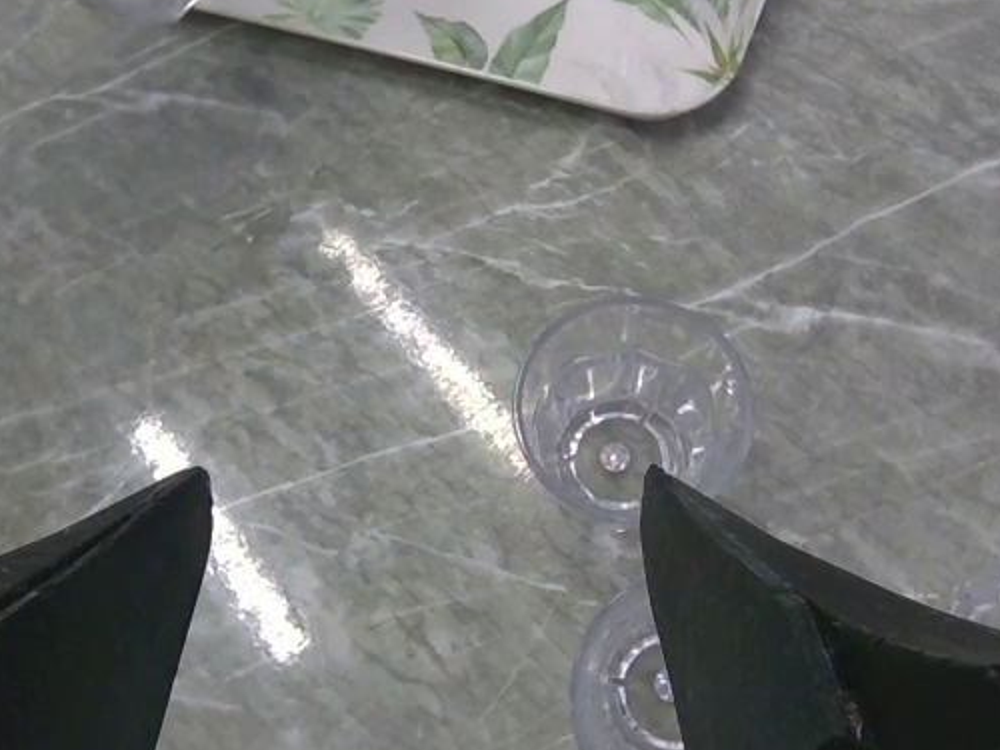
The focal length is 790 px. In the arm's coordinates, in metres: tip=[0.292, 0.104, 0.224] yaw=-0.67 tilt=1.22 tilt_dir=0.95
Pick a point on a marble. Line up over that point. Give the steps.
Marble: at (107, 257)
Where the gripper would land: (509, 594)
Error right in the picture ≈ -0.221 m
Error up in the picture ≈ 0.184 m
Picture right, in the arm's axes = (cos(yaw), sin(yaw)) = (cos(-0.67), sin(-0.67)) = (0.784, -0.621)
Picture up, in the arm's axes = (-sin(yaw), cos(yaw)) = (0.621, 0.784)
Move = error right · picture right + error up · picture up = -0.221 · (0.784, -0.621) + 0.184 · (0.621, 0.784) = (-0.059, 0.281) m
Target = tip + move = (0.292, 0.104) + (-0.059, 0.281) = (0.233, 0.385) m
Distance to move = √((-0.059)² + 0.281²) = 0.287 m
Lined up to begin with (within 0.02 m)? 0.287 ≥ 0.02, so no
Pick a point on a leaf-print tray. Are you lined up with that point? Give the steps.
Leaf-print tray: at (547, 7)
Where the gripper would land: (509, 594)
Error right in the picture ≈ 0.029 m
Error up in the picture ≈ 0.318 m
Picture right, in the arm's axes = (cos(yaw), sin(yaw)) = (cos(-0.67), sin(-0.67)) = (0.784, -0.621)
Picture up, in the arm's axes = (-sin(yaw), cos(yaw)) = (0.621, 0.784)
Move = error right · picture right + error up · picture up = 0.029 · (0.784, -0.621) + 0.318 · (0.621, 0.784) = (0.220, 0.231) m
Target = tip + move = (0.292, 0.104) + (0.220, 0.231) = (0.512, 0.335) m
Distance to move = √(0.220² + 0.231²) = 0.319 m
Lined up (within 0.02 m)? 0.319 ≥ 0.02, so no
